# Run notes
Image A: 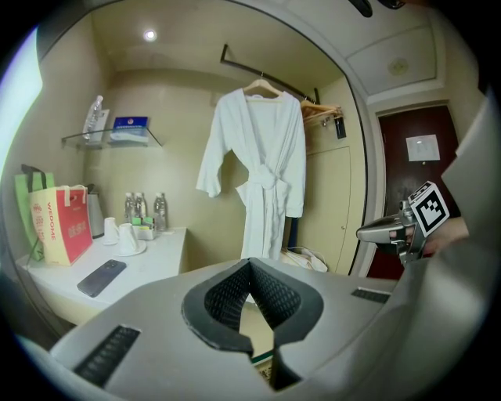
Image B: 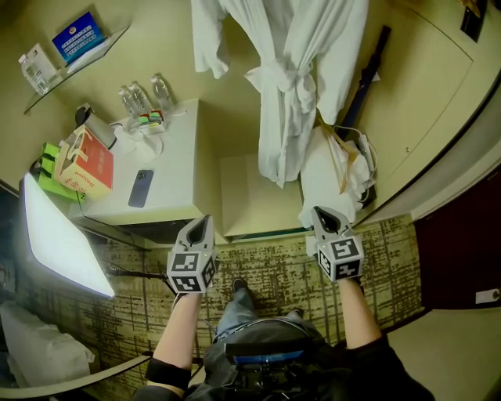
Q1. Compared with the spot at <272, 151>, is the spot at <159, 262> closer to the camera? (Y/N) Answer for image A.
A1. Y

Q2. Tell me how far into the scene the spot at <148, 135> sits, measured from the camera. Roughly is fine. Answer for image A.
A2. approximately 17 inches

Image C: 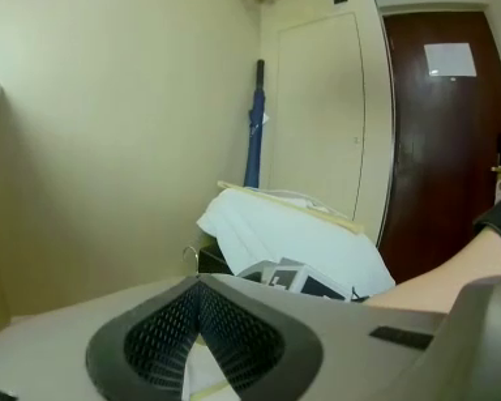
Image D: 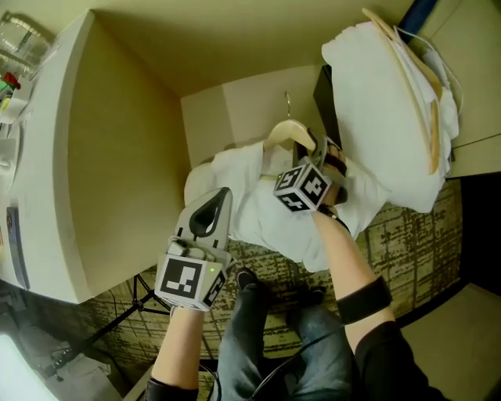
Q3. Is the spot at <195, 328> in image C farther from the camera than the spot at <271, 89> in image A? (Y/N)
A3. N

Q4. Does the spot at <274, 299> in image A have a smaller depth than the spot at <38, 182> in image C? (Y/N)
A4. Y

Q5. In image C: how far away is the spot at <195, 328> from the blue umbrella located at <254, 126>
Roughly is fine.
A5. approximately 32 inches

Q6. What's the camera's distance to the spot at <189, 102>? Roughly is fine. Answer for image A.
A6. approximately 24 inches

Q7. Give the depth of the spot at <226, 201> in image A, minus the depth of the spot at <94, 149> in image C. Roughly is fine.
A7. 16 inches

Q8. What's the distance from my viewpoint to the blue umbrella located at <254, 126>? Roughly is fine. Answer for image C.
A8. approximately 32 inches

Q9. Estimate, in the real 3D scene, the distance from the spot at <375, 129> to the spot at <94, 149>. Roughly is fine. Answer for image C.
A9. approximately 35 inches

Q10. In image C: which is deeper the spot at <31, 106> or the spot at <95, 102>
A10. the spot at <95, 102>

